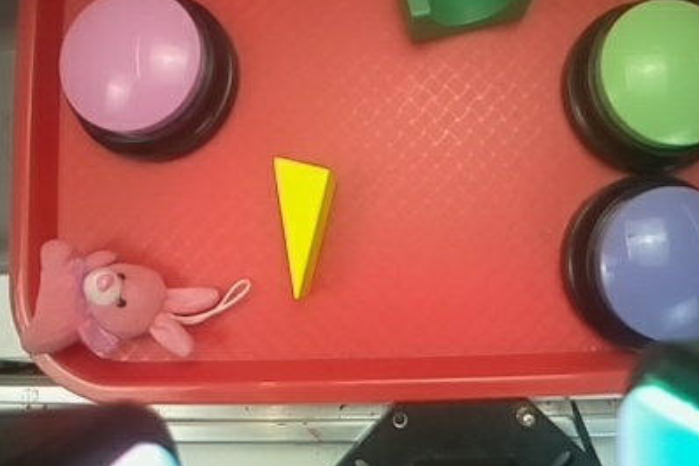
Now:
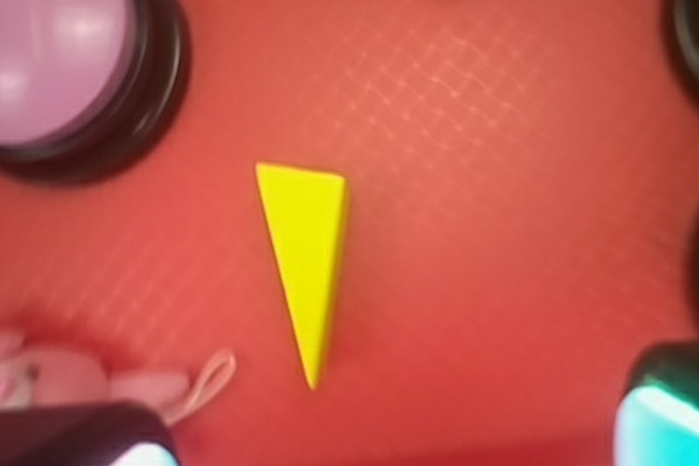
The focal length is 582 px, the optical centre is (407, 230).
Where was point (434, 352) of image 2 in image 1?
[381, 292]
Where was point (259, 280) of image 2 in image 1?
[270, 234]
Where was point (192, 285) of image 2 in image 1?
[226, 234]
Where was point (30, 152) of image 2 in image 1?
[128, 137]
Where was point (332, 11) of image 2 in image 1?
[335, 58]
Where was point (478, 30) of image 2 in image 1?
[432, 79]
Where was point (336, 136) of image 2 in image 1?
[330, 143]
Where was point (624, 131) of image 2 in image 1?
[526, 155]
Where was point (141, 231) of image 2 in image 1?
[196, 195]
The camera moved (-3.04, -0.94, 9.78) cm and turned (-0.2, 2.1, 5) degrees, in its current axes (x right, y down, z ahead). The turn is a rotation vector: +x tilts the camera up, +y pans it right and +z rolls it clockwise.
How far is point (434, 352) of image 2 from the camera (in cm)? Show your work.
In image 1: (381, 292)
Lens distortion: small
Without the rotation = (381, 292) rotated by (0.2, -2.1, -5) degrees = (365, 293)
Disparity in x = 365 - 434 = -69 px
Pixels from centre = 365 - 407 = -42 px
Depth = (focal length * move right - pixels from centre * move ahead) / disparity = (582 * (-3.04) - (-42) * 9.78) / (-69) = (-1769.28 - (-410.76)) / (-69) = -1358.52 / (-69) = 19.7 cm
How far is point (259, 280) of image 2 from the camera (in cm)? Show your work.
In image 1: (270, 234)
Lens distortion: small
Without the rotation = (270, 234) rotated by (0.2, -2.1, -5) degrees = (248, 245)
Disparity in y = 245 - 280 = -35 px
Pixels from centre = 245 - 230 = 15 px
Depth = (focal length * move down - pixels from centre * move ahead) / disparity = (582 * (-0.94) - 15 * 9.78) / (-35) = (-547.08 - 146.7) / (-35) = -693.78 / (-35) = 19.8 cm
